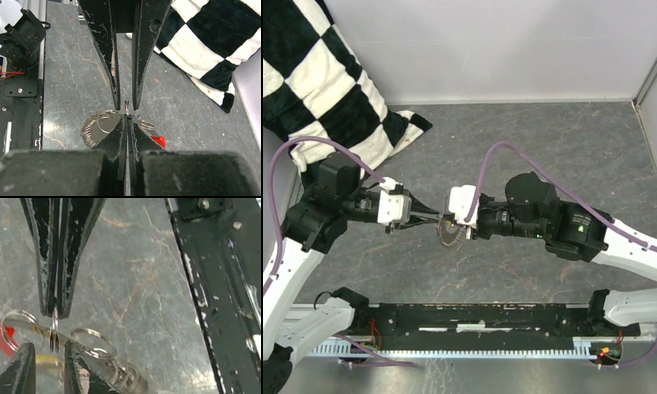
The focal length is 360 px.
- Note to self: check how much farther the surface at 115,247 is from the camera than the surface at 258,320. (in mm)
- approximately 79 mm
- Depth to the surface at 113,350, please. (in mm)
- approximately 457 mm
- How far is the surface at 67,260 from me, looking through this camera in mm?
- approximately 131 mm
- What is the depth value of the surface at 241,363 in mm?
- approximately 441 mm
